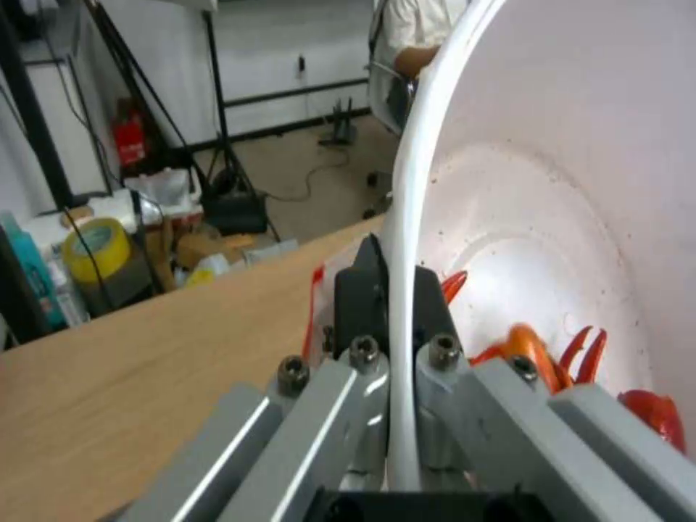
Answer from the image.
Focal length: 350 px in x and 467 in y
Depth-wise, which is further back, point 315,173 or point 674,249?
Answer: Point 315,173
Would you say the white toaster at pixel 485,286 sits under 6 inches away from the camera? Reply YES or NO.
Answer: I can't see the white toaster here.
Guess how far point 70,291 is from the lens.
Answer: About 30.3 inches
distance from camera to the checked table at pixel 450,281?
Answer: I don't see any checked table in this image.
